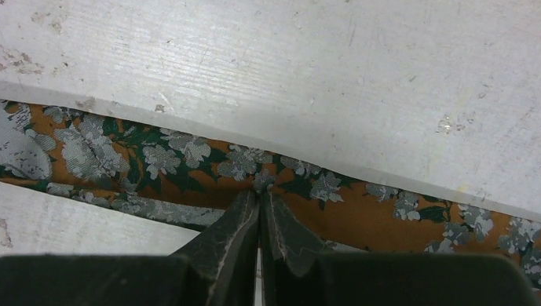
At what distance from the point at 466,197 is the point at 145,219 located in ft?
0.523

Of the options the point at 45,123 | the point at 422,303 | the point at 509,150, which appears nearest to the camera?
the point at 422,303

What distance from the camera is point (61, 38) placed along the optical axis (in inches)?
5.86

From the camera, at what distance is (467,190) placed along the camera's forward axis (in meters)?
0.173

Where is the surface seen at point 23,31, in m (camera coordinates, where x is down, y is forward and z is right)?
(-0.053, 0.147, -0.109)

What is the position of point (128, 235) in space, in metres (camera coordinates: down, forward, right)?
(0.039, 0.160, -0.068)

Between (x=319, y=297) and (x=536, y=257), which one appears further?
(x=536, y=257)

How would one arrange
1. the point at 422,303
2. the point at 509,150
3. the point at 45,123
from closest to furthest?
the point at 422,303, the point at 45,123, the point at 509,150

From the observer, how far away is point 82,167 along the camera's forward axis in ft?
0.503

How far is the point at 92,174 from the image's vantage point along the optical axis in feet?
0.506

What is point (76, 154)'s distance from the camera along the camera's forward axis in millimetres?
152

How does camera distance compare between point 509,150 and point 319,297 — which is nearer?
point 319,297

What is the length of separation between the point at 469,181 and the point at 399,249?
0.163ft

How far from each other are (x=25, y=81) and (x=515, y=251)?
0.815 feet

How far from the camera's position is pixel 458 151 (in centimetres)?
17.0

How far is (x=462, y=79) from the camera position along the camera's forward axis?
167 millimetres

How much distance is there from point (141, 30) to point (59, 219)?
0.096m

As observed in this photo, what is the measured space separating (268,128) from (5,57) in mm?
121

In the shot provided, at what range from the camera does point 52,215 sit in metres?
0.156

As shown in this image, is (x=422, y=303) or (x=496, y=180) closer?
(x=422, y=303)

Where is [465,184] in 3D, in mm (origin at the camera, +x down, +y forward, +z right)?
(16, 173, 99)

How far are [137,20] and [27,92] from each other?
59 millimetres

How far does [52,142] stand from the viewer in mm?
151
